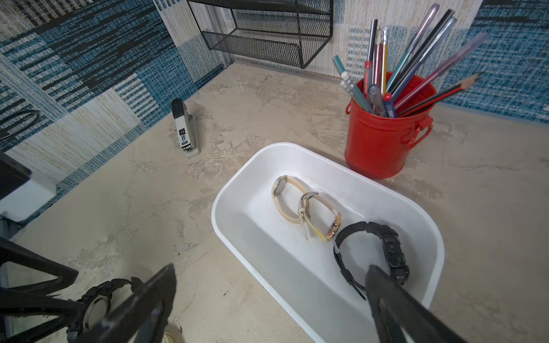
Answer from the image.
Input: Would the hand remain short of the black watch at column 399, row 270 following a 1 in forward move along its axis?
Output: Yes
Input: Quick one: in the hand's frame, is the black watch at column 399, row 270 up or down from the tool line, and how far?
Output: Down by 3.5 in
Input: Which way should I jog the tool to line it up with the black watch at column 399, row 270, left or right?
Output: right
